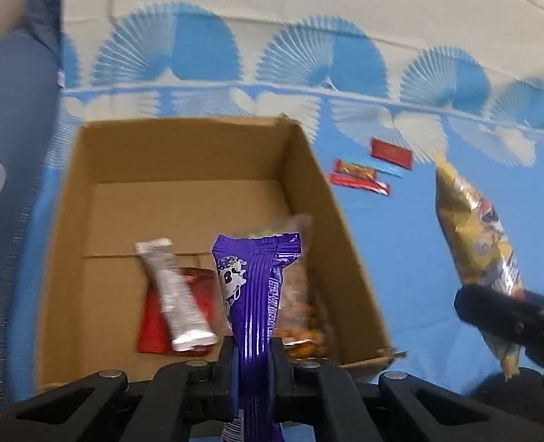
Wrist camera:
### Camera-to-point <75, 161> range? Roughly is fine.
approx. 41 centimetres

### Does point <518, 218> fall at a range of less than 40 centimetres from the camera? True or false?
false

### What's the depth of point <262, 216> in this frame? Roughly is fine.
approx. 53 centimetres

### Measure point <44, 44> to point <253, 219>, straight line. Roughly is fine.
approx. 52 centimetres

